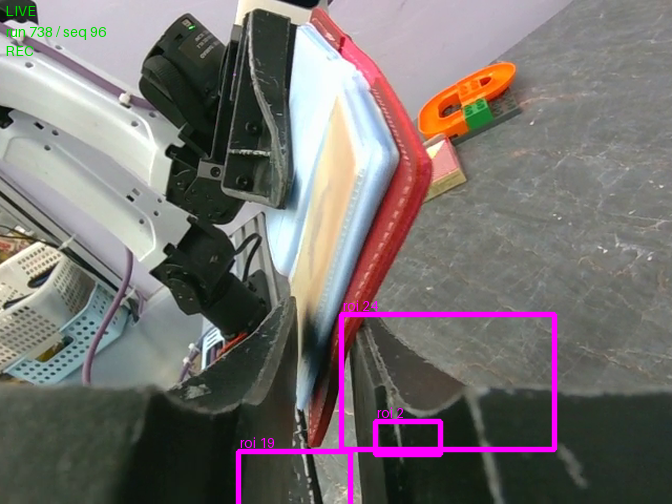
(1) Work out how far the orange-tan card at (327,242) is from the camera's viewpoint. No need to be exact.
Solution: About 12 centimeters.
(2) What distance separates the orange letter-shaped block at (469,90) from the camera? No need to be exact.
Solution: About 63 centimeters.
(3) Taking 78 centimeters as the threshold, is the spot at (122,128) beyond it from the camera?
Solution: Nope.
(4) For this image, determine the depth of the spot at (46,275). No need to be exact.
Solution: About 81 centimeters.
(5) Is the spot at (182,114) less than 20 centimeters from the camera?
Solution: Nope.
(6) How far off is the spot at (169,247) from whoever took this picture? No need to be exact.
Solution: About 47 centimeters.
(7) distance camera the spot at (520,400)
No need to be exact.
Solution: About 3 centimeters.
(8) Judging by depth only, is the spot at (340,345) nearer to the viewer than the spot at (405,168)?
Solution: Nope.
